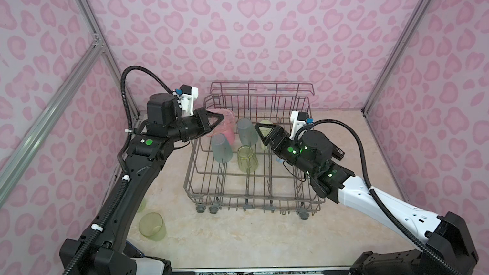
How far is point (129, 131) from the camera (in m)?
0.587
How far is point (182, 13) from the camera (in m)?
0.901
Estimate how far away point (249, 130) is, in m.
0.978
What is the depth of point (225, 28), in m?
0.949
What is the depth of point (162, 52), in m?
1.010
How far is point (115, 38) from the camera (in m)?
0.955
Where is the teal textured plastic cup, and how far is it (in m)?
(248, 135), 1.011 m
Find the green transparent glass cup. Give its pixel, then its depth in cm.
(248, 163), 99.5 cm
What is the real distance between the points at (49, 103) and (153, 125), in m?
0.400
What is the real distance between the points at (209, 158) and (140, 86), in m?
0.491
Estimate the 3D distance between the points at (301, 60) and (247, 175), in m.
0.548
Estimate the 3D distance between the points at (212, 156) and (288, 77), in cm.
50.1
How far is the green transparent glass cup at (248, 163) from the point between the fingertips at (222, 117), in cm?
33.7
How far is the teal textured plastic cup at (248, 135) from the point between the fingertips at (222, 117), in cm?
31.1
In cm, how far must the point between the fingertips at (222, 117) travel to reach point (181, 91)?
14.0
